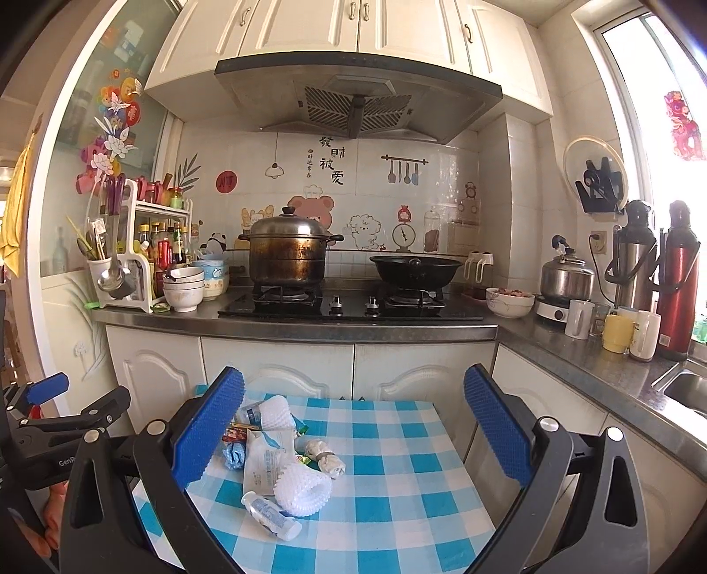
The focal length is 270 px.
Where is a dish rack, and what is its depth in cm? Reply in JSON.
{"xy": [136, 262], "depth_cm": 58.3}
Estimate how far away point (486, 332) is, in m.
0.67
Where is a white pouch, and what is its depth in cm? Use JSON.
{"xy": [268, 449], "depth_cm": 40.9}
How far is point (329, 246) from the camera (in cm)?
114.4
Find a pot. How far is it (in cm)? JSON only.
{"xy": [288, 246], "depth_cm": 76.8}
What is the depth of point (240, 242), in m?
1.11
